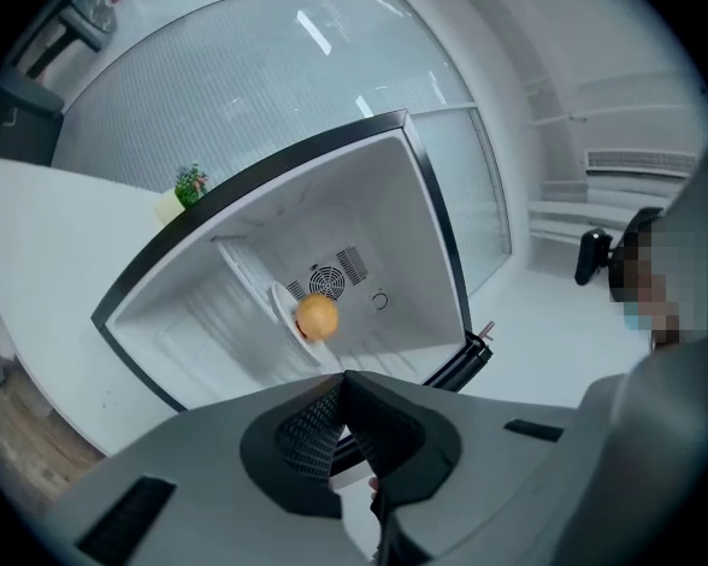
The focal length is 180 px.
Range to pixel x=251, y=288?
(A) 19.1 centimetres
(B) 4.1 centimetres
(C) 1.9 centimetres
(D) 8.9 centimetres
A
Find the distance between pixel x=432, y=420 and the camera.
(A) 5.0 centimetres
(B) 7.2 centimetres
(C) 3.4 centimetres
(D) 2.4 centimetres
A
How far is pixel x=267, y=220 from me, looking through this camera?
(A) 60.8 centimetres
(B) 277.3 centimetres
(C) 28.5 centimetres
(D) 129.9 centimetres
C
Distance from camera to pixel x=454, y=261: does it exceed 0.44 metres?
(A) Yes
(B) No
B
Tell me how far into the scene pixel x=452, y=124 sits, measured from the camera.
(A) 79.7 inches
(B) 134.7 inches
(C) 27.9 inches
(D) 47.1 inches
C
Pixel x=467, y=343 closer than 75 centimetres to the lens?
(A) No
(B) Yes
B
